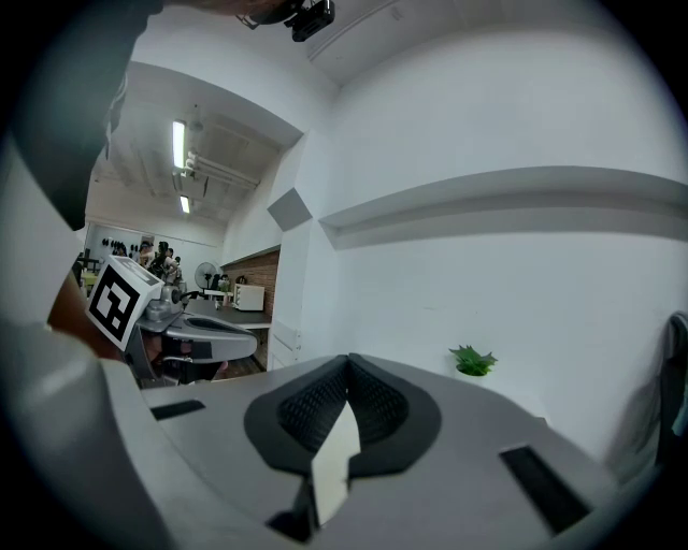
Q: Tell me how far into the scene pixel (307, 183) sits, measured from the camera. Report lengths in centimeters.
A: Its depth is about 87.8 cm.
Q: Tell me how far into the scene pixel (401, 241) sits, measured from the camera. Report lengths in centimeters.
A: Its depth is about 73.0 cm.
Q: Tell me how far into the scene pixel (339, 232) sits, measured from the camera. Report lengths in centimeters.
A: Its depth is about 103.2 cm.
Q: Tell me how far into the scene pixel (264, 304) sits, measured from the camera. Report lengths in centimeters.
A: Its depth is about 175.7 cm.
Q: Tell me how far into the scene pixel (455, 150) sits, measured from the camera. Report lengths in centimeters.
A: Its depth is about 43.6 cm.
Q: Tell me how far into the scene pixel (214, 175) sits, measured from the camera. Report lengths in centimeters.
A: Its depth is about 216.4 cm.
